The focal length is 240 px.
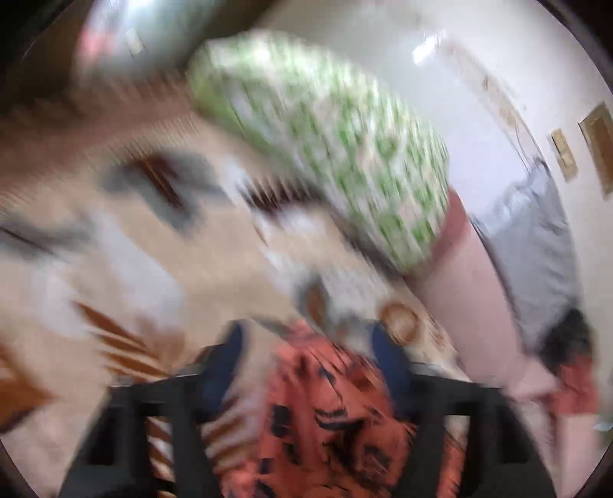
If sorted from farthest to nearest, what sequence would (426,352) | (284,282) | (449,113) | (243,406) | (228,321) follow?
(449,113)
(426,352)
(284,282)
(228,321)
(243,406)

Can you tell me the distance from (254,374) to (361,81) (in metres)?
0.46

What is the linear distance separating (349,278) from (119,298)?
0.914 ft

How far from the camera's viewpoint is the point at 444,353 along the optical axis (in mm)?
457

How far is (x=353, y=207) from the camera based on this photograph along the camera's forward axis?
0.35 metres

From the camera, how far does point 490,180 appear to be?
57.5cm

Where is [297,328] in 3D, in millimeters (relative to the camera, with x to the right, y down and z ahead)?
(-8, 66, 226)

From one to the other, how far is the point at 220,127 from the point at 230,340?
0.32 metres

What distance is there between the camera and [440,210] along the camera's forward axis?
1.181 feet

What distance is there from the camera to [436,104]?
54.8 cm

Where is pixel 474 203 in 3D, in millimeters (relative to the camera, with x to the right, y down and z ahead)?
(576, -198, 637)

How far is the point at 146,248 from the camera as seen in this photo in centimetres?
15.9

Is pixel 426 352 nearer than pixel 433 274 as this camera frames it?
Yes

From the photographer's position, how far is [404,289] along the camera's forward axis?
0.45 m

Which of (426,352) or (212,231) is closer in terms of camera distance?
(212,231)

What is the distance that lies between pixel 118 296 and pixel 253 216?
0.17m

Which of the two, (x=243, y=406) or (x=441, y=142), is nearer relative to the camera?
(x=243, y=406)

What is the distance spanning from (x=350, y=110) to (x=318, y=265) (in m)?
0.23

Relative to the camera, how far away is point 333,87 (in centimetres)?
27.9

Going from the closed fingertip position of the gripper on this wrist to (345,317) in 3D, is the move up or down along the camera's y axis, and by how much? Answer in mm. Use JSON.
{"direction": "down", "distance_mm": 35}

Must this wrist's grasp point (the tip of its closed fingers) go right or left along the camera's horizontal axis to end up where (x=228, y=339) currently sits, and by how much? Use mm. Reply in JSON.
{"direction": "left", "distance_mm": 34}

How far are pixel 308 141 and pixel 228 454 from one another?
0.36 meters

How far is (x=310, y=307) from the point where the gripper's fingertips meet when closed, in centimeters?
12.2

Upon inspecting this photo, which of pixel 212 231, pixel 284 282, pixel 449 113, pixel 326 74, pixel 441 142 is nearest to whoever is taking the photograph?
pixel 212 231

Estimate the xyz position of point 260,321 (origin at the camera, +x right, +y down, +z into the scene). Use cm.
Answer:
(-4.0, 5.4, 20.2)

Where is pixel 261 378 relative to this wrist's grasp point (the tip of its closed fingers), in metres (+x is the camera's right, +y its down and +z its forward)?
(-0.037, 0.061, 0.043)

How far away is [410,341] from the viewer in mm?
374
